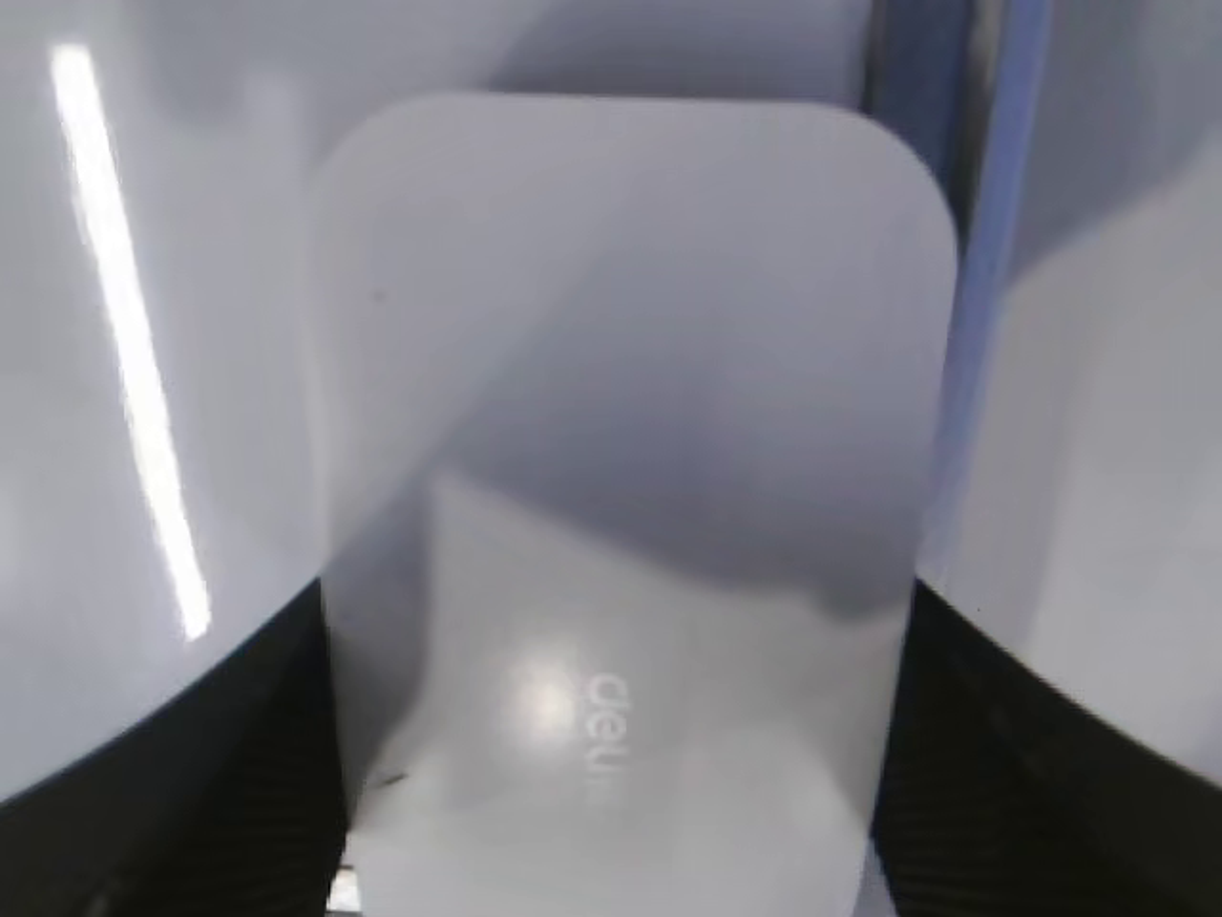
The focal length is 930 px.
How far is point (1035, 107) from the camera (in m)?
0.124
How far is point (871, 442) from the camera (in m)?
0.092
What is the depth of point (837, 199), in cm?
8.6
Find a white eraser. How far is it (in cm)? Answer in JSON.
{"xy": [631, 381], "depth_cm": 9.0}
